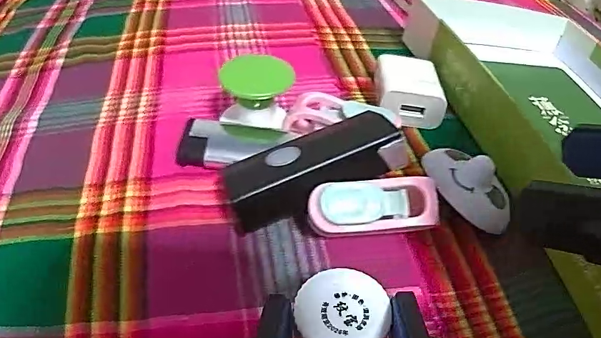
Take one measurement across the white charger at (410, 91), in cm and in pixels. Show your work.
Actual size ≈ 3.5 cm
Edges: (375, 86), (445, 97)
Size in pixels = √((445 - 375)² + (97 - 86)²) = 71 px
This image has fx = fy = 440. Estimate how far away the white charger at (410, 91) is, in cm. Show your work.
Distance = focal length × actual size / size in pixels = 440 × 3.5 / 71 = 21.7 cm
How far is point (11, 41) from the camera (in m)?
0.237
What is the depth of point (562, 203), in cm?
10.2
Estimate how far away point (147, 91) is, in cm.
21.3
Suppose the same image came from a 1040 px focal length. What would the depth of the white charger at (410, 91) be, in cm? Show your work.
Distance = focal length × actual size / size in pixels = 1040 × 3.5 / 71 = 51.3 cm
